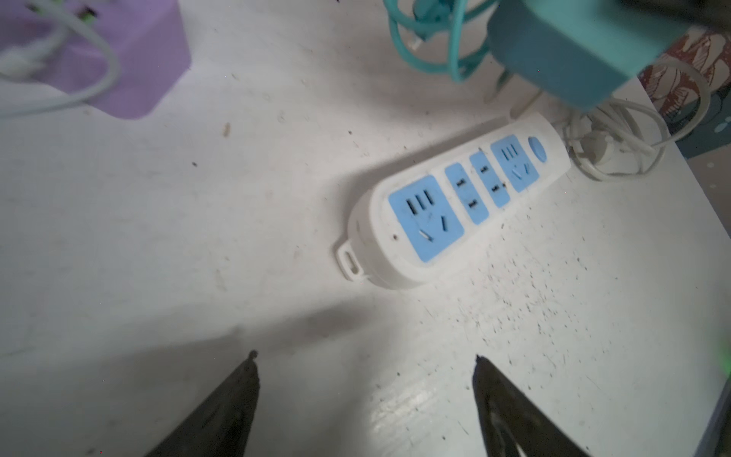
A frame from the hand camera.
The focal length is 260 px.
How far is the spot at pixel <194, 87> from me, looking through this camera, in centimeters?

about 12.7 cm

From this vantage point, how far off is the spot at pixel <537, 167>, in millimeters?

about 181 mm

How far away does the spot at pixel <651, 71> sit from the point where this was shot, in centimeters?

about 49.0 cm

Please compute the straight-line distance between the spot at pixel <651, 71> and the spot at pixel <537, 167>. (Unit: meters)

about 0.581 m

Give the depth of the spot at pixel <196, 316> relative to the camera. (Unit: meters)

about 0.101 m

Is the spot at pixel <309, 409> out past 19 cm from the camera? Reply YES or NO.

NO

